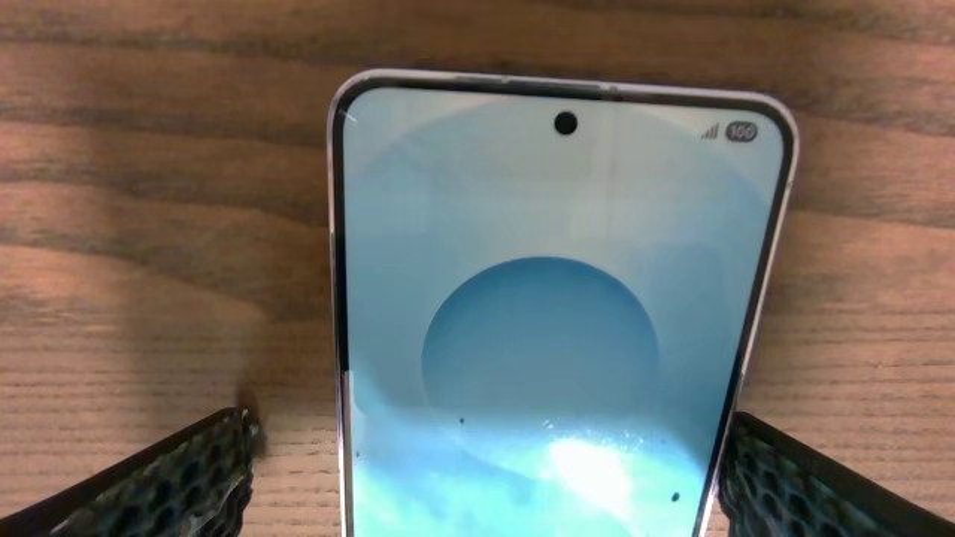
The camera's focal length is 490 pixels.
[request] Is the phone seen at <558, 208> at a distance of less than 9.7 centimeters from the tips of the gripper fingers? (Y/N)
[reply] Y.
